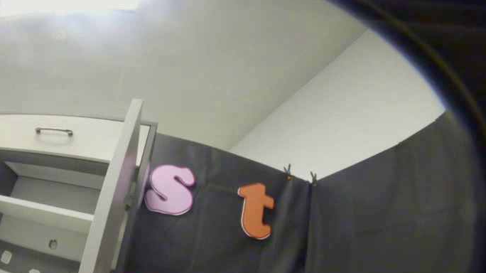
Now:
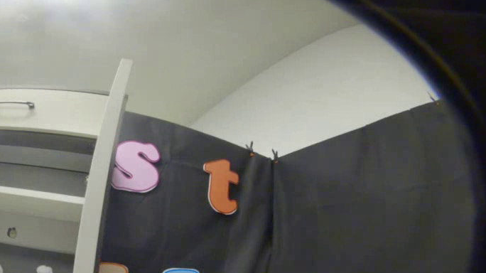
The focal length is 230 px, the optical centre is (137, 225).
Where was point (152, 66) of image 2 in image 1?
[195, 88]
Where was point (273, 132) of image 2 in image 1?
[312, 155]
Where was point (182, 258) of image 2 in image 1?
out of view
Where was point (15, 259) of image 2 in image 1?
[53, 267]
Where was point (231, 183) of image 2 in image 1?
[265, 208]
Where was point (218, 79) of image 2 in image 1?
[259, 100]
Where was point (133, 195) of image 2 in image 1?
[167, 217]
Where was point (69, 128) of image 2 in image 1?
[104, 156]
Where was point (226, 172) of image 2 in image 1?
[261, 196]
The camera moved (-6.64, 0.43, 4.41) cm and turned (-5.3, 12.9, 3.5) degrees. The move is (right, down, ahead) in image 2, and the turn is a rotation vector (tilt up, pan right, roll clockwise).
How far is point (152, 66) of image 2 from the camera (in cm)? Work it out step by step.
In image 1: (195, 88)
Lens distortion: too large to triangulate
Estimated depth: about 137.5 cm
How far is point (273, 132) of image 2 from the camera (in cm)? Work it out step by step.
In image 1: (312, 155)
Lens distortion: too large to triangulate
Estimated depth: about 104.3 cm
